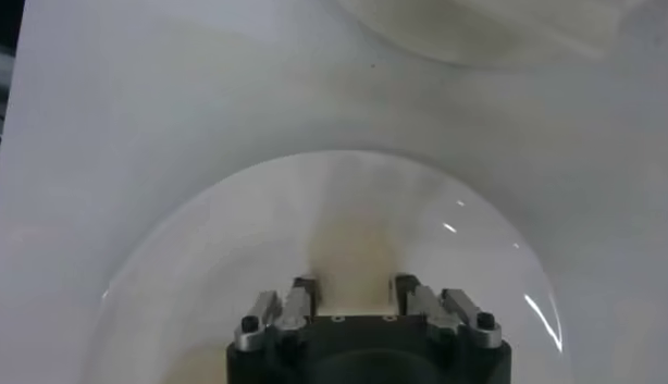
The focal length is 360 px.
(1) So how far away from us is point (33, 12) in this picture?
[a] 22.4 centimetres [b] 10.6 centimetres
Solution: [a] 22.4 centimetres
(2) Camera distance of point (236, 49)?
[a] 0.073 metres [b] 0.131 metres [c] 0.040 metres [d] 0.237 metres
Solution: [d] 0.237 metres
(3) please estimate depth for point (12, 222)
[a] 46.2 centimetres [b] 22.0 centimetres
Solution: [b] 22.0 centimetres
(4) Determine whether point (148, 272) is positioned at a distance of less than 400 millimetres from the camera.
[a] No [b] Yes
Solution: [b] Yes
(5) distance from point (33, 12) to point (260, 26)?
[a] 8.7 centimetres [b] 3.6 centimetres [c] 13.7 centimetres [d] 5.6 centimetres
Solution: [c] 13.7 centimetres
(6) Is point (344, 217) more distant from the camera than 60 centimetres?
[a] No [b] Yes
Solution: [a] No
